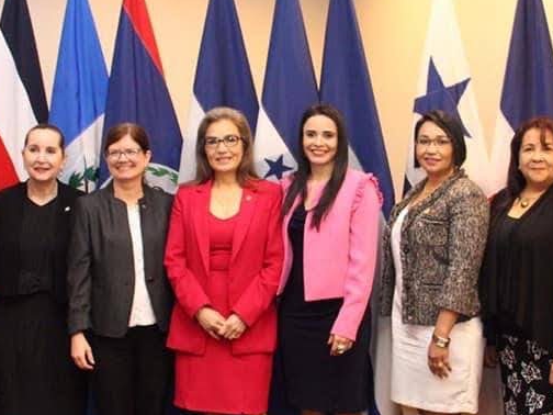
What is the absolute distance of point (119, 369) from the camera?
118 inches

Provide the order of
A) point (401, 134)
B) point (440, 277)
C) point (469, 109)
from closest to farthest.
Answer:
point (440, 277)
point (469, 109)
point (401, 134)

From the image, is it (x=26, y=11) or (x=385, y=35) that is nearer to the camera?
(x=26, y=11)

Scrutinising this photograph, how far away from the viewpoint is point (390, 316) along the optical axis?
3.08 m

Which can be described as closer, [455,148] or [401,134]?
[455,148]

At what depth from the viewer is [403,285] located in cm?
292

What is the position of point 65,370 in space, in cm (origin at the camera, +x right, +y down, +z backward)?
(-76, 59, -303)

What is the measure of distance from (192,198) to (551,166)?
124 centimetres

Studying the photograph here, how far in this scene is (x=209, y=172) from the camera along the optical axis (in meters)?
3.09

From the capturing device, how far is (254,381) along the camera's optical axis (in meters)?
2.98

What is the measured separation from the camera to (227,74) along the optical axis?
3.58 meters

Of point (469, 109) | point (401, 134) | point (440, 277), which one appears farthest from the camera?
point (401, 134)

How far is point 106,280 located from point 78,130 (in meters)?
0.89

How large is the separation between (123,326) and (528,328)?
139 centimetres

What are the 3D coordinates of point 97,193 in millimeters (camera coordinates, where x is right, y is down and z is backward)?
(-639, -48, -3025)

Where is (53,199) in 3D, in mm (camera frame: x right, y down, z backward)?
(-800, -28, -3051)

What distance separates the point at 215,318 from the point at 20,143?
4.22 ft

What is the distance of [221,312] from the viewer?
2.95 metres

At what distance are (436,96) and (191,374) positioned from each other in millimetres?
1468

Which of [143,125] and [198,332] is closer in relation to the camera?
[198,332]

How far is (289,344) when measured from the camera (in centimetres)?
302

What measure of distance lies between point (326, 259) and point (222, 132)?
0.58m

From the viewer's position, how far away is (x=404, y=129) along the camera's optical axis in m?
4.49
